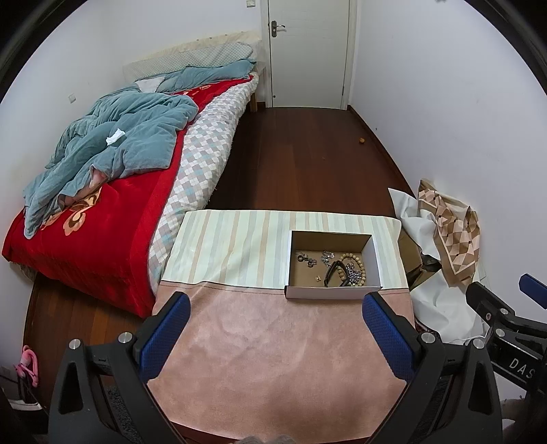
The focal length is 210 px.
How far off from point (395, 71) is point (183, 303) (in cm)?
171.0

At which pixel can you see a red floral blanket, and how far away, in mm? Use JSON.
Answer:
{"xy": [99, 235], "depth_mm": 433}

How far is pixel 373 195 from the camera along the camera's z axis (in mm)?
1212

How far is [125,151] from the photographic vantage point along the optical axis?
57.2 cm

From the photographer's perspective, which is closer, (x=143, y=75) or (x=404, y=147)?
(x=404, y=147)

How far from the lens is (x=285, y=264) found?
0.455 meters

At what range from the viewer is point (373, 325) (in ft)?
0.312

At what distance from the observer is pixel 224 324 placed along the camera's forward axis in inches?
14.74

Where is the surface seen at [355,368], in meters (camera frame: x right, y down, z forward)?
(0.151, 0.259, 0.314)

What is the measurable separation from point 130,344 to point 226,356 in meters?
0.336

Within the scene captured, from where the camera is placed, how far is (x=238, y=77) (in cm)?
136.0

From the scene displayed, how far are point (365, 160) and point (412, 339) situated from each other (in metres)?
1.628

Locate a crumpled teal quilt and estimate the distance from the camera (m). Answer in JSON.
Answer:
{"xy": [127, 137], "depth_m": 0.612}

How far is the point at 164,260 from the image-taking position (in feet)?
1.488

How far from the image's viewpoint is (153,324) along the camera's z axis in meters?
0.076

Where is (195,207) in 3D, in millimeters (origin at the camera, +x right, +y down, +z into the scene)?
(-233, -71, 581)

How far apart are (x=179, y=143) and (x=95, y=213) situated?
40.6cm

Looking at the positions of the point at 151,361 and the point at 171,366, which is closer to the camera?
the point at 151,361

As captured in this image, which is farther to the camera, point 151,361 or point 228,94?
point 228,94
